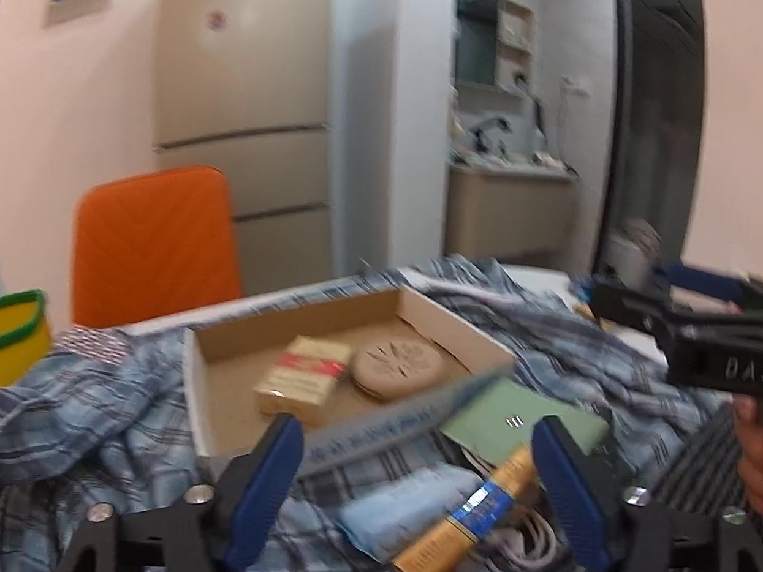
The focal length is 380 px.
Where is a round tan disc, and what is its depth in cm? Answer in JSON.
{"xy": [390, 368], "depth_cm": 32.1}
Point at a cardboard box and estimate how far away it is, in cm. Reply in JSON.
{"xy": [230, 356], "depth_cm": 34.6}
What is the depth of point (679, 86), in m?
2.16
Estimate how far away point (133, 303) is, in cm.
54.6
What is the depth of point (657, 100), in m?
2.27
